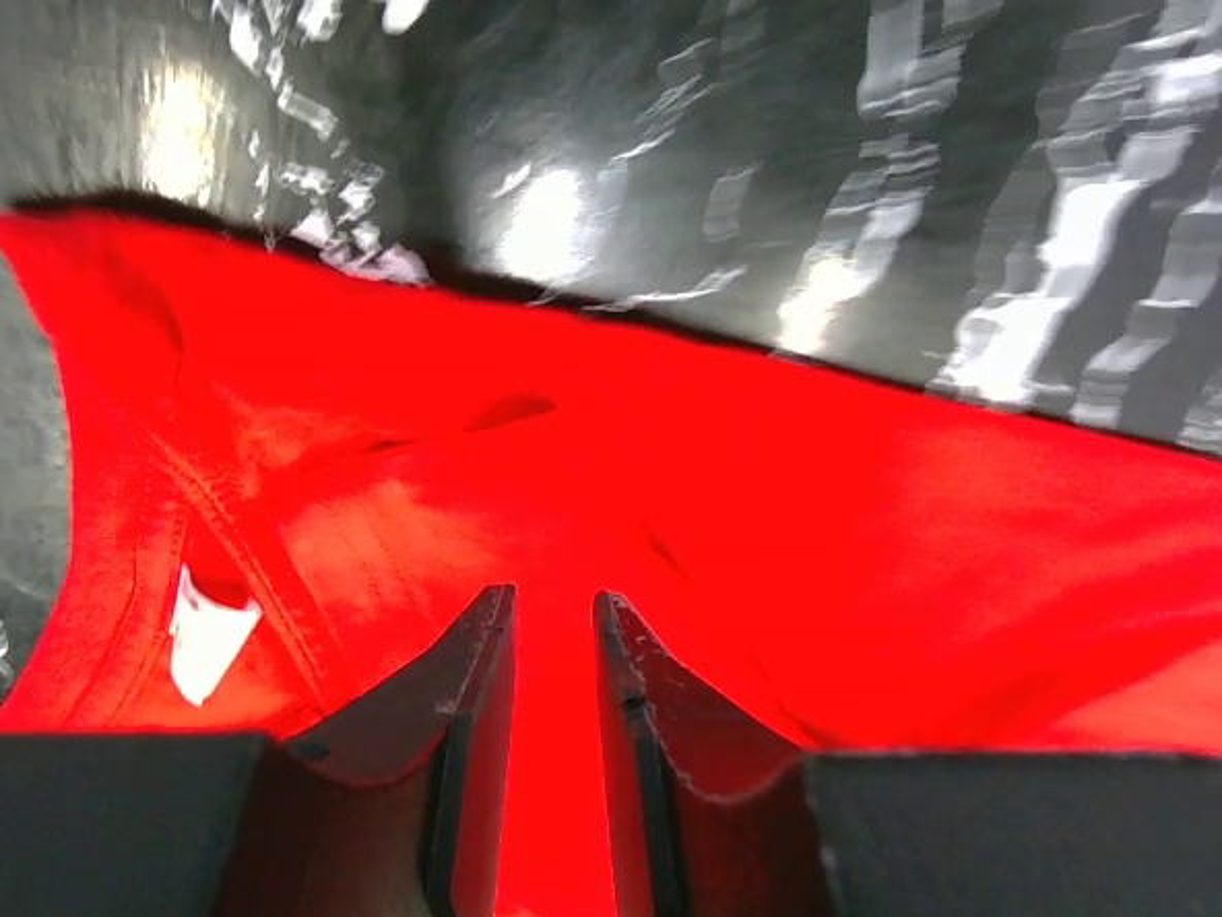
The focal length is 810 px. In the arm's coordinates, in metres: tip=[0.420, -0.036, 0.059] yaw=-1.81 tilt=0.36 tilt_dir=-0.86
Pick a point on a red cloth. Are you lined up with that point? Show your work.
Red cloth: at (884, 566)
Where the gripper would land: (513, 480)
Error right in the image: about 0.110 m
Error up in the image: about -0.046 m
Image right, in the arm's axes = (cos(yaw), sin(yaw)) = (cos(-1.81), sin(-1.81)) = (-0.237, -0.972)
Image up, in the arm's axes = (-sin(yaw), cos(yaw)) = (0.972, -0.237)
Move = error right * image right + error up * image up = 0.110 * (-0.237, -0.972) + (-0.046) * (0.972, -0.237) = (-0.071, -0.096) m
Target = tip + move = (0.420, -0.036) + (-0.071, -0.096) = (0.349, -0.132) m
Distance to move = sqrt((-0.071)^2 + (-0.096)^2) = 0.119 m
Lined up (within 0.02 m)? 0.119 >= 0.02, so no
